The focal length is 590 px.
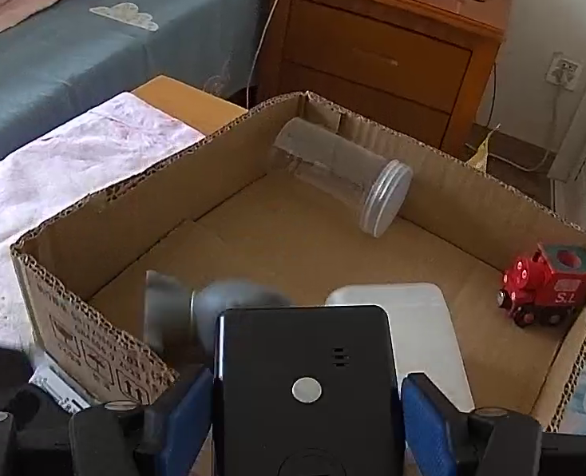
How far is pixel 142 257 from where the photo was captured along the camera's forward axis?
0.360 metres

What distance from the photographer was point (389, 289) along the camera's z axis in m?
0.301

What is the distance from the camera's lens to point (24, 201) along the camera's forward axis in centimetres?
41.0

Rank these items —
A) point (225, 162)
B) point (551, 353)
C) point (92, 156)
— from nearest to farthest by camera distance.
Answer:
point (551, 353)
point (225, 162)
point (92, 156)

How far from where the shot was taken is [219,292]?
0.289m

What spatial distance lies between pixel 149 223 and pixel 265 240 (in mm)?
79

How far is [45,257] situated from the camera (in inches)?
11.34

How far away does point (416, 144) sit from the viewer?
0.396m

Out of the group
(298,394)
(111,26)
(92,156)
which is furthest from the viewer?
(111,26)

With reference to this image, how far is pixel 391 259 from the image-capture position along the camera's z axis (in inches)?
15.58

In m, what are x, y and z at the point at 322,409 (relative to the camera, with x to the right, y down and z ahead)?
(0.006, 0.037, 0.126)

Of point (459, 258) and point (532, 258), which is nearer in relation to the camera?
point (532, 258)

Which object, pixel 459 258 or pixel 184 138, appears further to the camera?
pixel 184 138

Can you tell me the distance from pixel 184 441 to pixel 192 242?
275 millimetres

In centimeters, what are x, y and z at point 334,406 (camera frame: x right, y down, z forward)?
(0.9, 3.6, 12.6)

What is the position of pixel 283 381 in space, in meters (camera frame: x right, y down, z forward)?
(-0.002, 0.032, 0.129)

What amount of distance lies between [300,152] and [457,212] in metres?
0.116

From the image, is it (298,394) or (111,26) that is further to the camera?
(111,26)

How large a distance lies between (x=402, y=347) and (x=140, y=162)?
273 mm

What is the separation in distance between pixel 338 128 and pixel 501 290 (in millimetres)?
162

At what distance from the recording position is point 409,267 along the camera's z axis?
0.393 metres

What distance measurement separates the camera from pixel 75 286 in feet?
1.046
